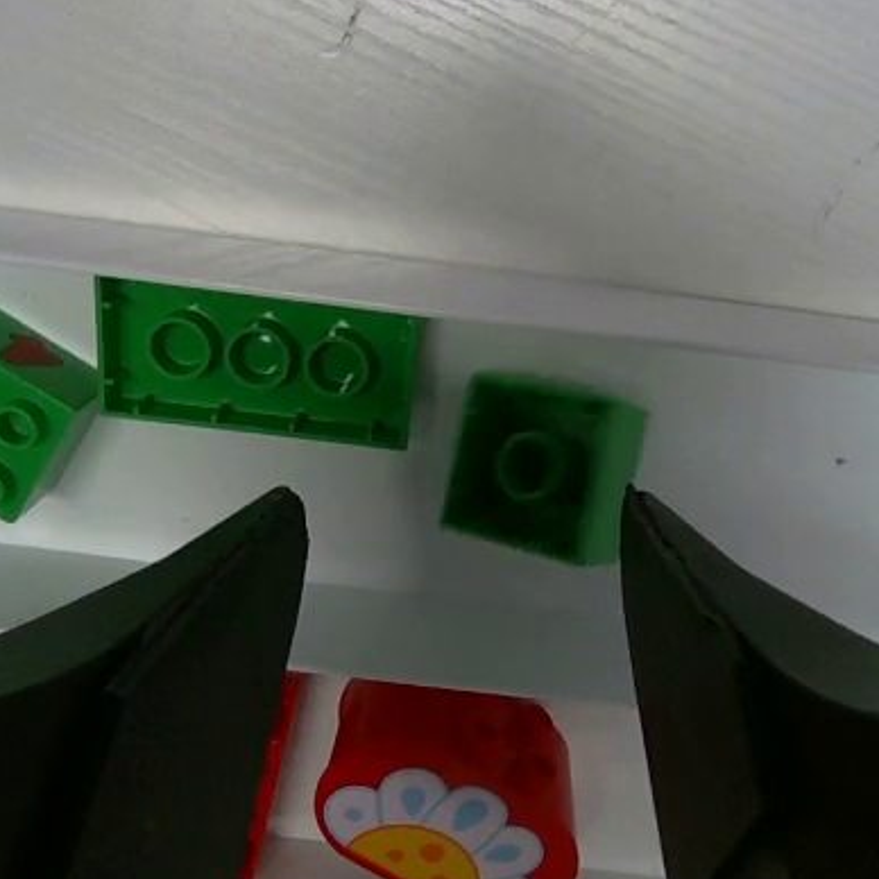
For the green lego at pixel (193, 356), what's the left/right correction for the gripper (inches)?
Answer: left 2 inches
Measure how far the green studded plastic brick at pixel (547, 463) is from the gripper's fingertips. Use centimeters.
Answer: 3 centimeters
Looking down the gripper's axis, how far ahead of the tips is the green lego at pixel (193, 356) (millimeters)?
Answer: 42 millimeters
